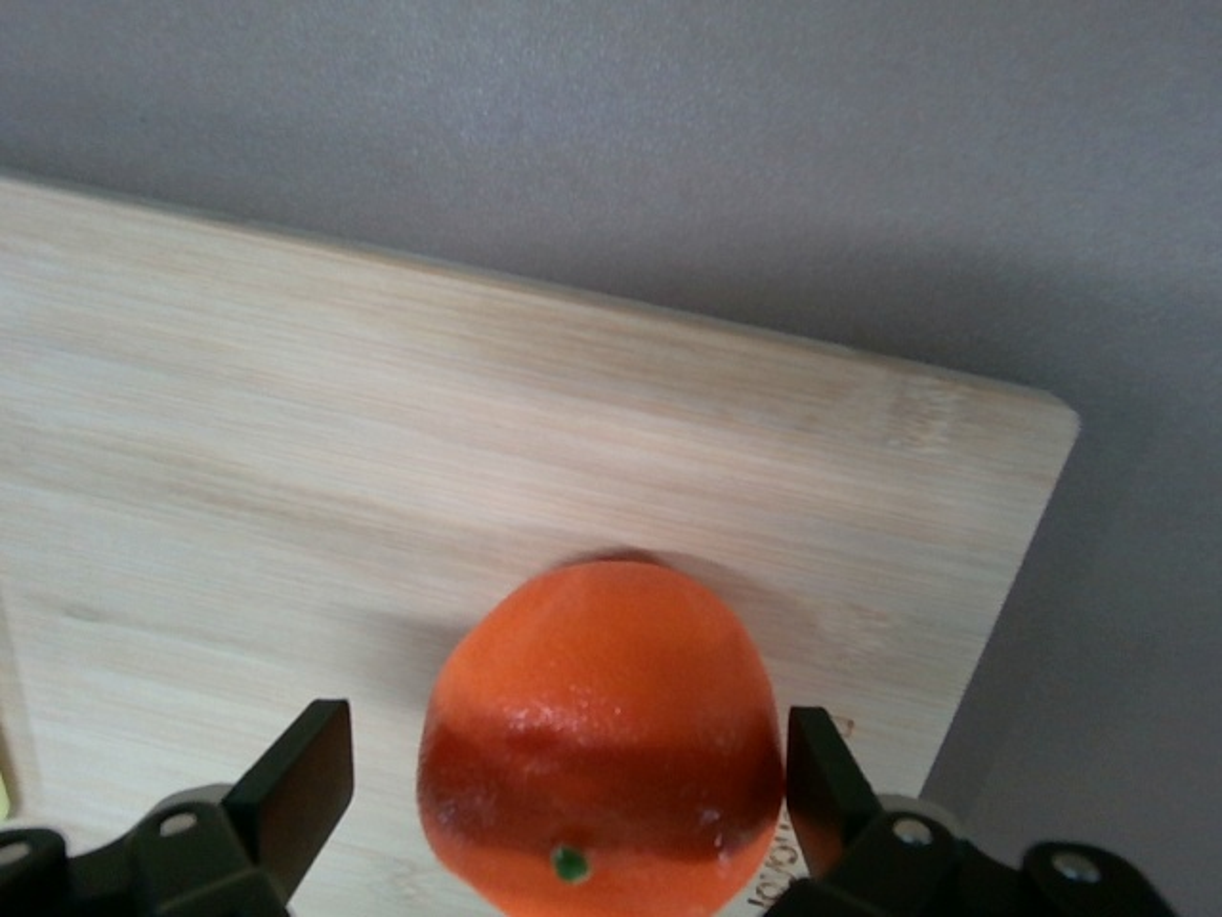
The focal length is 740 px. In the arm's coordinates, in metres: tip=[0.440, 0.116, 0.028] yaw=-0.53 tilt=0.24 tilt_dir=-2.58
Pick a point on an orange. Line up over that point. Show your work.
Orange: pixel (602, 726)
Going straight down, the gripper lands at: (570, 746)
Gap right in the picture ~ 0.011 m
Gap up in the picture ~ 0.025 m
Picture right, in the arm's axes = (cos(yaw), sin(yaw)) = (cos(-0.53), sin(-0.53)) = (0.863, -0.506)
Picture up, in the arm's axes = (-sin(yaw), cos(yaw)) = (0.506, 0.863)
Move = gap right * picture right + gap up * picture up = 0.011 * (0.863, -0.506) + 0.025 * (0.506, 0.863) = (0.022, 0.016) m
New position = tip + move = (0.440, 0.116) + (0.022, 0.016) = (0.462, 0.132) m
Distance to move = sqrt(0.022**2 + 0.016**2) = 0.027 m
Already lined up (within 0.02 m)? 0.027 >= 0.02, so no
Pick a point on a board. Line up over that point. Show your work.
Board: pixel (382, 440)
Going straight down, the gripper lands at: (570, 746)
Gap right in the picture ~ -0.045 m
Gap up in the picture ~ 0.064 m
Picture right, in the arm's axes = (cos(yaw), sin(yaw)) = (cos(-0.53), sin(-0.53)) = (0.863, -0.506)
Picture up, in the arm's axes = (-sin(yaw), cos(yaw)) = (0.506, 0.863)
Move = gap right * picture right + gap up * picture up = -0.045 * (0.863, -0.506) + 0.064 * (0.506, 0.863) = (-0.006, 0.078) m
New position = tip + move = (0.440, 0.116) + (-0.006, 0.078) = (0.434, 0.194) m
Distance to move = sqrt((-0.006)**2 + 0.078**2) = 0.078 m
Already lined up (within 0.02 m)? 0.078 >= 0.02, so no
